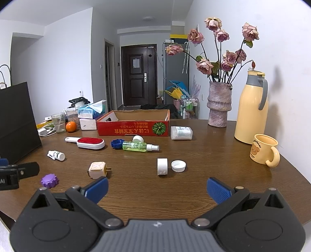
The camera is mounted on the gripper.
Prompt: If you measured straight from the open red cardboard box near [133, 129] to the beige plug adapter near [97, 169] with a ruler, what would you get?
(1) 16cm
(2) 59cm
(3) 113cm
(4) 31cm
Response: 4

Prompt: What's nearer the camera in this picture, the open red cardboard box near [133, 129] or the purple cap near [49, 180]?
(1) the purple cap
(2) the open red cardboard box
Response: 1

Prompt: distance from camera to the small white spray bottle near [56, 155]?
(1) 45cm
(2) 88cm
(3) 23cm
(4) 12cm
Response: 1

